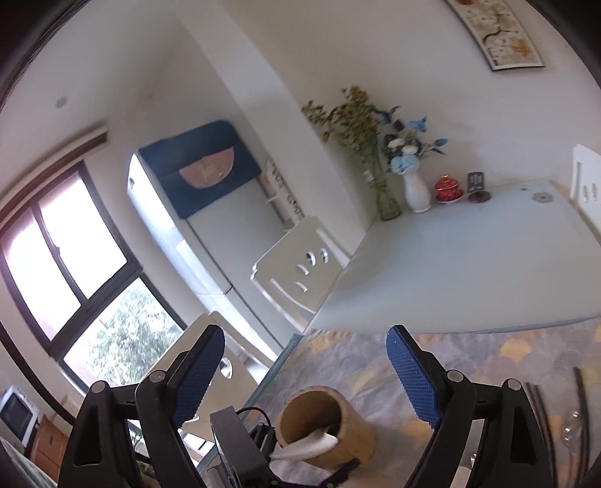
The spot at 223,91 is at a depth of 37 inches.
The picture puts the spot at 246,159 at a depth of 44 inches.
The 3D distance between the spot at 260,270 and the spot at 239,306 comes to 20 inches.
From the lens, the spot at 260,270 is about 26 inches away.
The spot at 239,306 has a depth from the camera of 43 inches.
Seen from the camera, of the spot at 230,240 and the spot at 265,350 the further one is the spot at 265,350.
